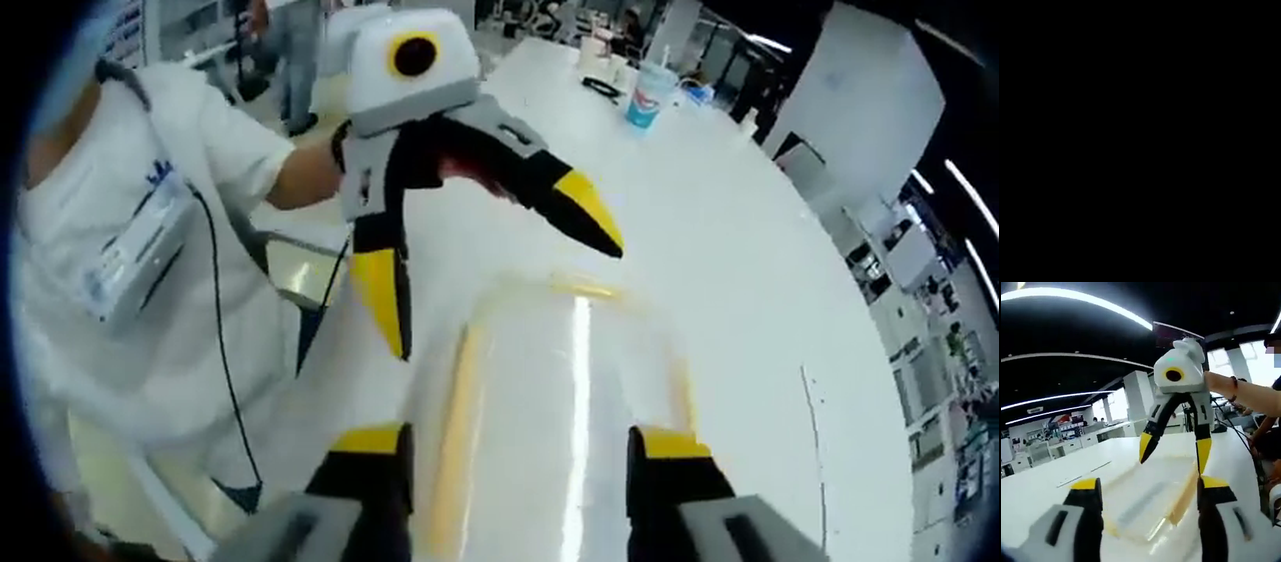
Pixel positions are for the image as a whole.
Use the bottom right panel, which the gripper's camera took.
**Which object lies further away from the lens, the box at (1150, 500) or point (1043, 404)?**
point (1043, 404)

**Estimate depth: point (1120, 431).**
3.11 m

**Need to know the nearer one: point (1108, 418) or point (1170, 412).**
point (1170, 412)

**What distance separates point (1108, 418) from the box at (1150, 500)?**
5.67 m

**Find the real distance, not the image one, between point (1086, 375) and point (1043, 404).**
3.19 m

